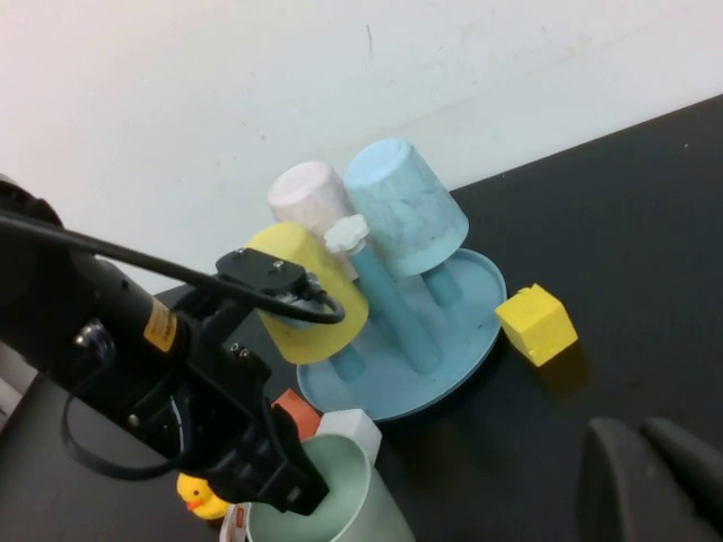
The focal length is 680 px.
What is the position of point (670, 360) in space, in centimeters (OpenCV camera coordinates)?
(16.6, 4.3, 35.9)

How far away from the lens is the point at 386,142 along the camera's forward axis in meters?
0.410

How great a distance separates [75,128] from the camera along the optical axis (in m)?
0.561

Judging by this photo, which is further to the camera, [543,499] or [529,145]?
[529,145]

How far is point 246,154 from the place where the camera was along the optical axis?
1.842 ft

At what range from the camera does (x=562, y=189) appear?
503 millimetres

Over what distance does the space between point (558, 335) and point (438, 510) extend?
0.392 ft

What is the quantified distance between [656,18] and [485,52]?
115 millimetres

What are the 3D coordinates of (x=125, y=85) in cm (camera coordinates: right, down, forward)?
(-17.5, -14.9, 53.1)

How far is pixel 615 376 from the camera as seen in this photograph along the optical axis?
14.49 inches

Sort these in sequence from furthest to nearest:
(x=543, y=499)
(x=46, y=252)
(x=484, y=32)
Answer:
(x=484, y=32) > (x=543, y=499) > (x=46, y=252)

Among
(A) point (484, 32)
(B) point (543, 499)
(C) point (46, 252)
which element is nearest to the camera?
(C) point (46, 252)

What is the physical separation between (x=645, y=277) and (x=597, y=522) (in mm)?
335

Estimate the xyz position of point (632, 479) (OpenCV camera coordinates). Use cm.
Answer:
(3.7, 2.7, 9.1)

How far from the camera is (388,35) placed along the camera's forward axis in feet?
1.601

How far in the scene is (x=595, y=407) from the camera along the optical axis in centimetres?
36.1

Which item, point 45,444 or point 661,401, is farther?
point 45,444

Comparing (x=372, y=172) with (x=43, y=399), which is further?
(x=43, y=399)

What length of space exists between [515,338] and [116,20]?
360 millimetres

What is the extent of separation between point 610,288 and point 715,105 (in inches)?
7.13

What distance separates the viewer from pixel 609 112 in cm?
51.5

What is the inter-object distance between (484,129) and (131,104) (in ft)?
0.909

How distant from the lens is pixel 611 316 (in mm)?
398
